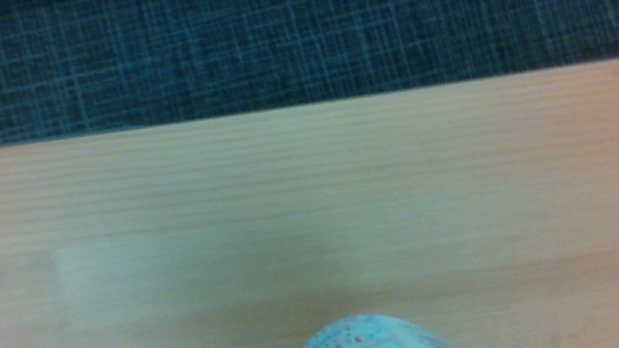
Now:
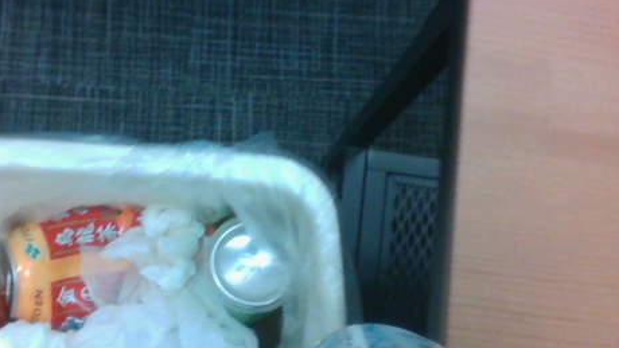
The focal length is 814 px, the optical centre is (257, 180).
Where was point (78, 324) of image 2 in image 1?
out of view
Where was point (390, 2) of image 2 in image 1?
[131, 45]
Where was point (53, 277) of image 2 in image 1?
out of view
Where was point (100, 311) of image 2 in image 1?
out of view
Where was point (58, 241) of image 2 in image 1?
out of view
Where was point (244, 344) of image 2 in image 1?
out of view
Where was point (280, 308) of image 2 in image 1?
out of view
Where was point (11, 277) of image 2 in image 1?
out of view
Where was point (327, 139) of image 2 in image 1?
hidden
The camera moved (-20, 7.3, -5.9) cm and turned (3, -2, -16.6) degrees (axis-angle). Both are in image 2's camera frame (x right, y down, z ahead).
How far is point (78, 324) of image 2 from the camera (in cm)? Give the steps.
In image 1: out of view, so can't triangulate
Estimated depth ~ 51.9 cm
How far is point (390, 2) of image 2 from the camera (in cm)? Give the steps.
In image 1: (131, 45)
Lens distortion: small
Corrected for the turn = (131, 45) rotated by (-3, 2, 16.6) degrees = (198, 62)
Shift in x = 198 - 390 = -192 px
Pixels from centre = 198 - 257 = -59 px
Depth = (focal length * move right - pixels from centre * move ahead) / shift = (814 * (-20) - (-59) * (-5.9)) / (-192) = (-16280 - 348.1) / (-192) = -16628.1 / (-192) = 86.6 cm
